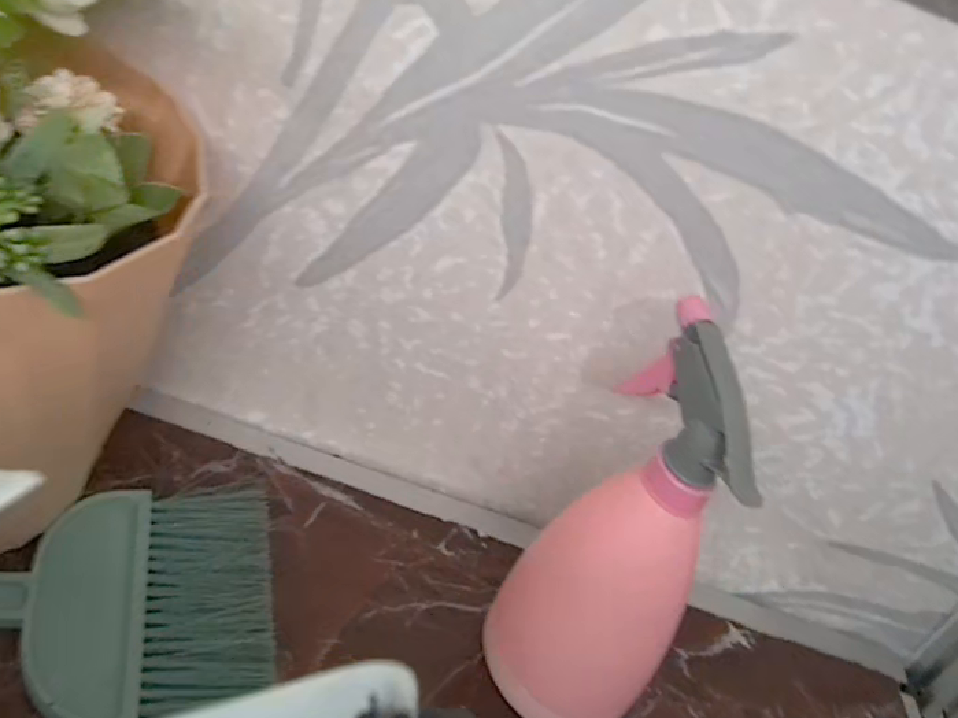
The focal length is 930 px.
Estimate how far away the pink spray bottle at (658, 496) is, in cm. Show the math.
Actual span: about 19.9 cm
Endpoints: (522, 716), (735, 374)
Span in the image = sqrt((735 - 522)^2 + (716 - 374)^2) = 403 px
Distance from the camera = focal length * actual span / span in the image = 930 * 19.9 / 403 = 45.9 cm
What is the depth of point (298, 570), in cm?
49.4
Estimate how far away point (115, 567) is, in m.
0.45
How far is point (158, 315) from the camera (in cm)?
41.7
